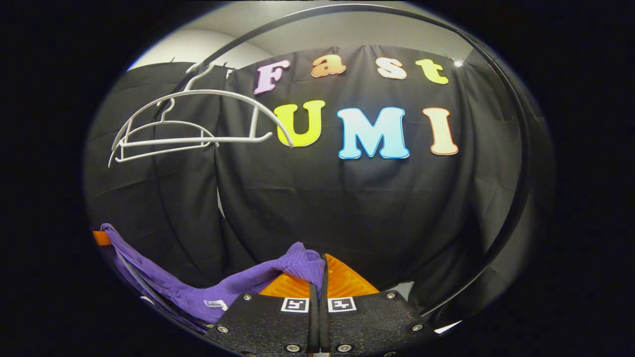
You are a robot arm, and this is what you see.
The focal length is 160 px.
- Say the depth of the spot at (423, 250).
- 792 millimeters
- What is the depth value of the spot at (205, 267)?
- 811 millimeters
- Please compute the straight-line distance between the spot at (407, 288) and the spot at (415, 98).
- 1534 millimeters
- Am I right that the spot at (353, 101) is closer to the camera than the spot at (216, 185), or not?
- yes
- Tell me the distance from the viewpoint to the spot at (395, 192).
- 756 millimeters
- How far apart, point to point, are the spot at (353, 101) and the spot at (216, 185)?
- 1159 millimeters
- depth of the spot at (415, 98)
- 653 millimeters
